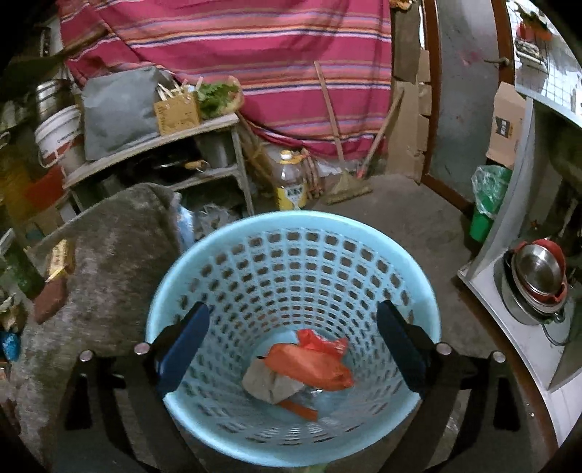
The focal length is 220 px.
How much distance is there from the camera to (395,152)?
1.349 meters

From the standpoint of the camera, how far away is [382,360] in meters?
0.215

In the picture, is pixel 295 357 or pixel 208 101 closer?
pixel 295 357

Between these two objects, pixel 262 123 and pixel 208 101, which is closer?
pixel 208 101

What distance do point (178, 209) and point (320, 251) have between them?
1.181ft

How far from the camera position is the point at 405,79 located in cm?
103.5

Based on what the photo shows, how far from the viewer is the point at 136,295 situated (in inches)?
7.37

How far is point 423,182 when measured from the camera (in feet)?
4.326

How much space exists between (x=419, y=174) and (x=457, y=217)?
1.411ft

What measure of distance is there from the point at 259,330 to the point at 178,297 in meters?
0.184

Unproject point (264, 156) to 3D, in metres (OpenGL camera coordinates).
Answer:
(-0.134, 0.400, -1.042)

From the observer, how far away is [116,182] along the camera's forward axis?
2.338 feet

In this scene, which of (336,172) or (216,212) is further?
(336,172)

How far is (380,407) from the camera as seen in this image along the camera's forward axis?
0.125 metres

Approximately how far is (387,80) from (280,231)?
1.386 metres

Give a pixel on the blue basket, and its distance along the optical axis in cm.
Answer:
[291, 226], 26.9 cm

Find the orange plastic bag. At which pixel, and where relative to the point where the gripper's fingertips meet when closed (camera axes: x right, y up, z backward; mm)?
(309, 368), offset (25, -155, -164)

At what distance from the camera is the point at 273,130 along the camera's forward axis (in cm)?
110.5

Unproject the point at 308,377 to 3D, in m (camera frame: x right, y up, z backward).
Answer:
(0.025, -0.204, -0.285)
